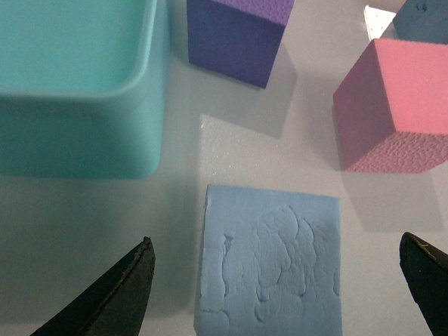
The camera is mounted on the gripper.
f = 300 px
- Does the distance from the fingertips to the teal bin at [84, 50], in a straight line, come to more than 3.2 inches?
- yes
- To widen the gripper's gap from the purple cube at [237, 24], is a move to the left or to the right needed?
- right
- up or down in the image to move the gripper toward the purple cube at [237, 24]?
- up
